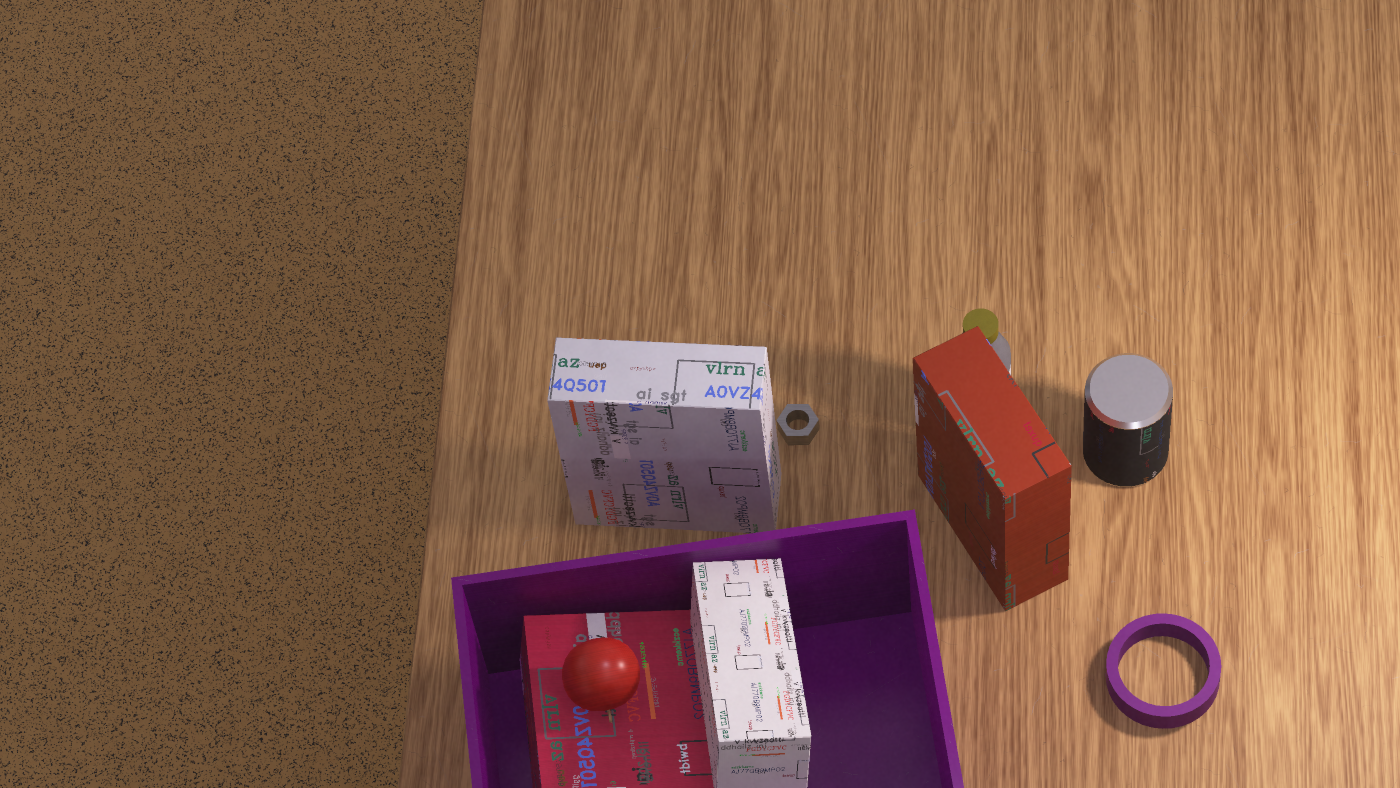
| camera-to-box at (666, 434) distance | 2.92 m |
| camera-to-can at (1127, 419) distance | 2.97 m |
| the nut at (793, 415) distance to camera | 3.11 m |
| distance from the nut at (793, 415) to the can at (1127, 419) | 0.31 m |
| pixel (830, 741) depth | 2.96 m |
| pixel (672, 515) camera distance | 3.05 m |
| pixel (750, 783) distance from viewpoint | 2.77 m |
